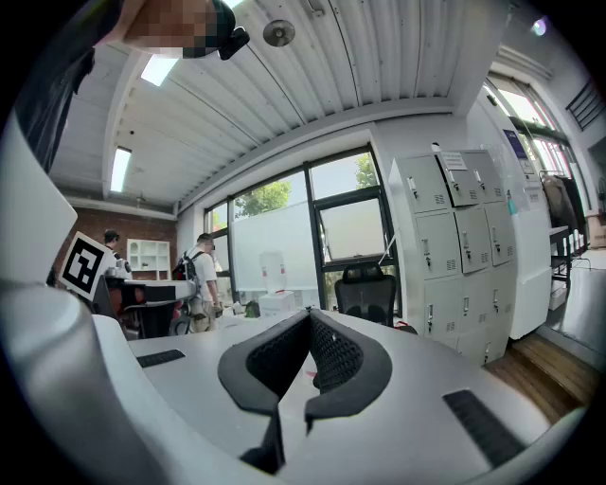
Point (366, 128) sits 139.2 centimetres from the camera.
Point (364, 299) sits 108.5 centimetres from the camera.
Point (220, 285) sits 267.1 centimetres from the camera.
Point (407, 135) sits 121.0 centimetres from the camera.
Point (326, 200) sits 182.4 centimetres from the camera.
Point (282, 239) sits 210.0 centimetres from the camera.
